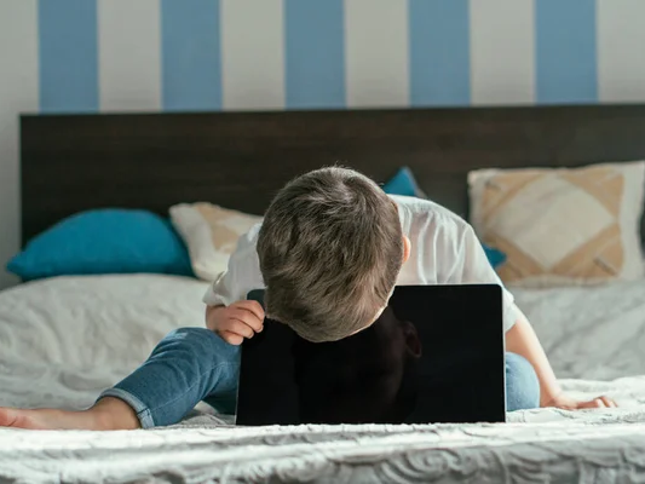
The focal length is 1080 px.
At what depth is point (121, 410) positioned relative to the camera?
1.37m

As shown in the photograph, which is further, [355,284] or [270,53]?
[270,53]

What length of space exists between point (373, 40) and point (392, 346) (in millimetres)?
2005

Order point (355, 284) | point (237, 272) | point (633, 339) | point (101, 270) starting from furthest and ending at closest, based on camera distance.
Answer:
point (101, 270)
point (633, 339)
point (237, 272)
point (355, 284)

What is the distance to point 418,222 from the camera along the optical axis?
1645 millimetres

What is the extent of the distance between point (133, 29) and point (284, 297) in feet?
7.25

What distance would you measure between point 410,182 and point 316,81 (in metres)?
0.51

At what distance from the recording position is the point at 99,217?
2884 mm

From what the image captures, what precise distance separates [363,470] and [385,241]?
0.36m

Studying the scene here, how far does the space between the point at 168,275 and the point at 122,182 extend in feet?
1.49

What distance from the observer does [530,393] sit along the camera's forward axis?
1.55 m

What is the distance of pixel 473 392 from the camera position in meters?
1.36

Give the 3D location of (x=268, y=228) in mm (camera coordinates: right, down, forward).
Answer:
(-64, -16, 1268)

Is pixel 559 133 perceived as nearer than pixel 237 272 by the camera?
No

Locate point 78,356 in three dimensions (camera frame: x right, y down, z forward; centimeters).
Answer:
(-54, 25, 239)

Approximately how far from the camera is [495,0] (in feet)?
10.7

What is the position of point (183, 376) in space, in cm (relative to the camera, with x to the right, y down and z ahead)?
(-19, 18, 145)

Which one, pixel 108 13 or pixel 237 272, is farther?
pixel 108 13

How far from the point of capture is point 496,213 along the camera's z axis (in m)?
2.92

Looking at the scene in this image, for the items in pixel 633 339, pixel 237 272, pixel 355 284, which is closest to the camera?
pixel 355 284

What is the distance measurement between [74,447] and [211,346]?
453 millimetres

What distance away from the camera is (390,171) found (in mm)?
3096

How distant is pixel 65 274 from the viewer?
2822 mm
